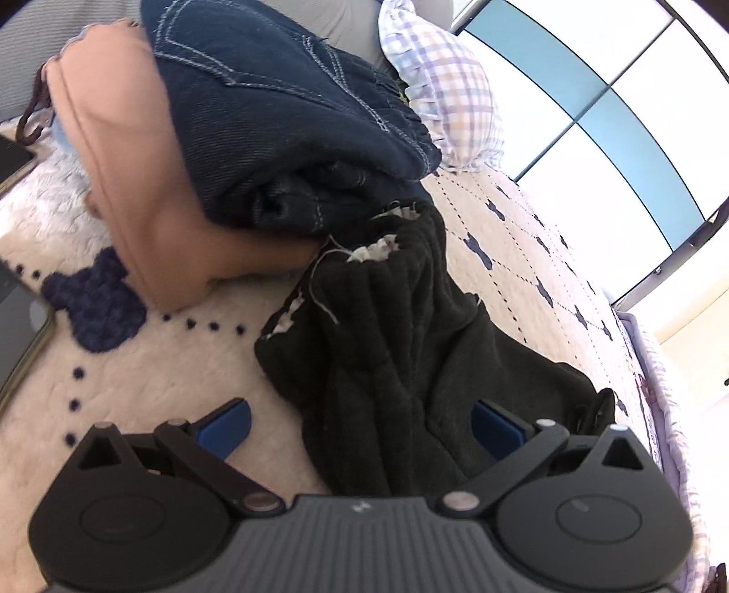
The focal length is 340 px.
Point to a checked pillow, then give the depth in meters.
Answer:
[451,91], 0.545 meters

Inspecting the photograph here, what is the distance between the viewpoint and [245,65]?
10.2 cm

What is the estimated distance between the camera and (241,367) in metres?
0.155

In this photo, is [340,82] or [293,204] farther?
[340,82]

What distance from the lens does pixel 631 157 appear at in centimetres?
109.6

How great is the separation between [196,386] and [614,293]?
6.412ft

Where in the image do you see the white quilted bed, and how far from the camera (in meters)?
(137,374), 0.123 meters

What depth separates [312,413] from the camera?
0.490 feet

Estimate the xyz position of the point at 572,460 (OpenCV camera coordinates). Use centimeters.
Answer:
(5.8, 3.8, 7.6)

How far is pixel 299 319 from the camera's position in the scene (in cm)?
14.2

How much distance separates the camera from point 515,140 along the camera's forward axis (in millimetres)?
1357

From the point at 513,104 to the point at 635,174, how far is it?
0.696 metres

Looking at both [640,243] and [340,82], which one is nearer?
[340,82]

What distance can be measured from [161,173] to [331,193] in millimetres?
78

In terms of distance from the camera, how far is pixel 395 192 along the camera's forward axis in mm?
195

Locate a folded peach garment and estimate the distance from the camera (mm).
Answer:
(137, 183), 108 mm

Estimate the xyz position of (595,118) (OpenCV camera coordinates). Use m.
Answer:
(1.100, -0.955, 1.103)

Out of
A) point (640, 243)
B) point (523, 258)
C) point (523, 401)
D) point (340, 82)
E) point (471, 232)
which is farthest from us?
point (640, 243)

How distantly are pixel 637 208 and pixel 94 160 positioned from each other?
1899 millimetres

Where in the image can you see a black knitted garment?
[410,347]

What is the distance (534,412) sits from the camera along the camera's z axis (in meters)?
0.256
